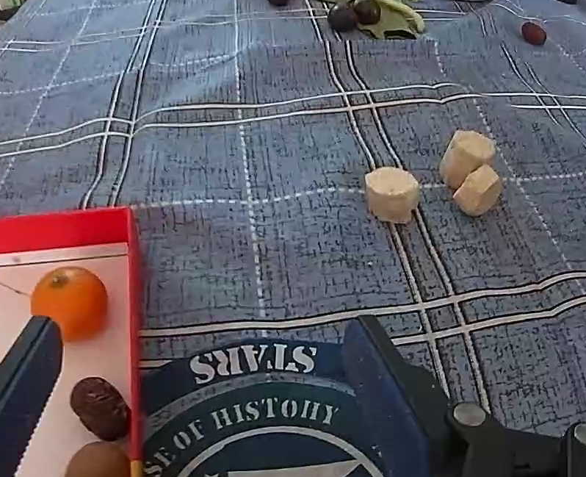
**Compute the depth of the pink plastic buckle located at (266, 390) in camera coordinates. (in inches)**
I can't find the pink plastic buckle in this picture.

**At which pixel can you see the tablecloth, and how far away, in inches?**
(280, 134), 10.3 inches

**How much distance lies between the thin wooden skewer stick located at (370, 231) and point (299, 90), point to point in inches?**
No thin wooden skewer stick in view, so I can't say.

